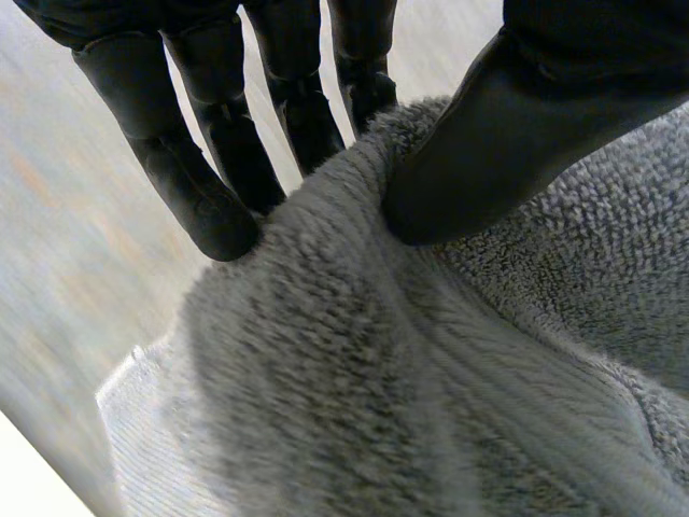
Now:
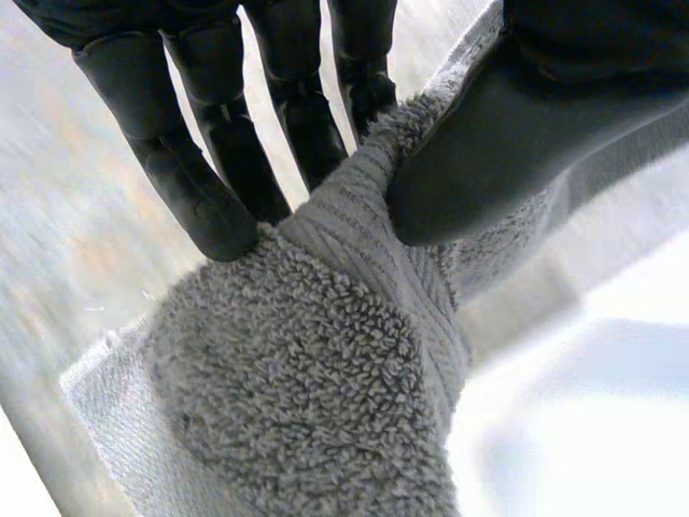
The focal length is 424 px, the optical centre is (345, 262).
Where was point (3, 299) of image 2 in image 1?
[6, 344]
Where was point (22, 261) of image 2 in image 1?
[16, 306]
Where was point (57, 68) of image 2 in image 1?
[12, 120]
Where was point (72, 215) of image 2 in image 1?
[55, 258]
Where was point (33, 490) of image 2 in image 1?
[69, 502]
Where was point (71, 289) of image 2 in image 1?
[67, 324]
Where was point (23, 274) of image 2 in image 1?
[19, 318]
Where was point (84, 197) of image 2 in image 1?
[63, 239]
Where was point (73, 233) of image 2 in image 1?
[59, 274]
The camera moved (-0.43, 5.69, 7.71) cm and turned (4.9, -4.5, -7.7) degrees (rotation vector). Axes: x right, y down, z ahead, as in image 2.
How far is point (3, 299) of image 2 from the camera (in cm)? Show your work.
Same point in image 1: (6, 344)
Lens distortion: small
With the camera's turn undone = (6, 344) rotated by (-4.9, 4.5, 7.7) degrees = (43, 334)
Shift in x = 43 - 3 = 40 px
Pixels from centre = 43 - 345 = -302 px
Depth = (focal length * move right - pixels from centre * move ahead) / shift = (424 * (-0.43) - (-302) * 7.71) / 40 = (-182.32 - (-2328.42)) / 40 = 2146.1 / 40 = 53.7 cm
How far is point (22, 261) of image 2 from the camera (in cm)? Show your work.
Same point in image 1: (16, 306)
Lens distortion: small
With the camera's turn undone = (16, 306) rotated by (-4.9, 4.5, 7.7) degrees = (59, 299)
Shift in y = 299 - 261 = 38 px
Pixels from centre = 299 - 262 = 37 px
Depth = (focal length * move down - pixels from centre * move ahead) / shift = (424 * 5.69 - 37 * 7.71) / 38 = (2412.56 - 285.27) / 38 = 2127.29 / 38 = 56.0 cm
